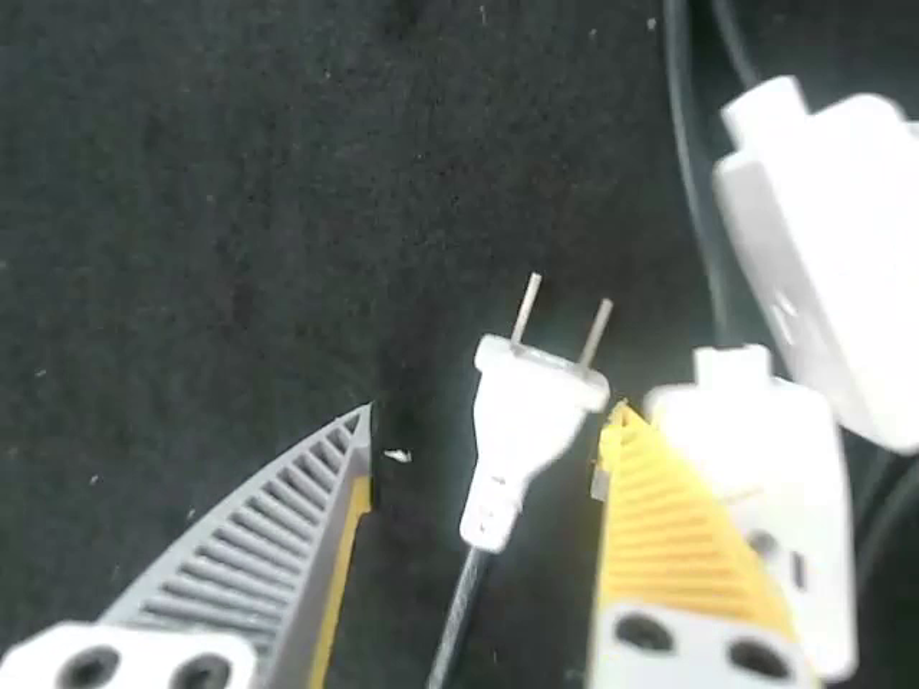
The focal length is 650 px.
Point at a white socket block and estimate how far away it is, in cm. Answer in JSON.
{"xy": [753, 475], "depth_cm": 10.2}
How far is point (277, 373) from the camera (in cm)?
13.4
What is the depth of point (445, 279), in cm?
12.7
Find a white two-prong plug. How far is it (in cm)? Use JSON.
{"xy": [523, 409], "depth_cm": 11.7}
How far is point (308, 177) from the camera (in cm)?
12.6
